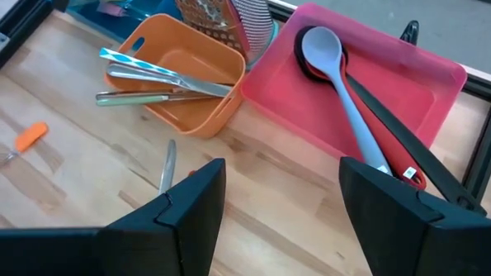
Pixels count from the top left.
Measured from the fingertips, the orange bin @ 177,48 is 45.0 cm away.
